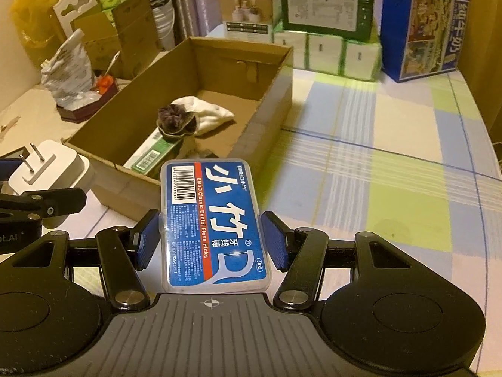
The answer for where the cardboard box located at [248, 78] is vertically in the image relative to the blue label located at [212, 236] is up.
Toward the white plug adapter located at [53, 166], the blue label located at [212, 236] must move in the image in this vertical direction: up.
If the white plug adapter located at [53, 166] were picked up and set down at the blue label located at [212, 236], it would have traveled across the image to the right.
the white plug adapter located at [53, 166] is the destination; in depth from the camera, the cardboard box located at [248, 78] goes closer
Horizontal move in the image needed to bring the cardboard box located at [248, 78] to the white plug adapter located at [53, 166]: left.
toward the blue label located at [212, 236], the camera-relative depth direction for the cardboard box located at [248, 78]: closer
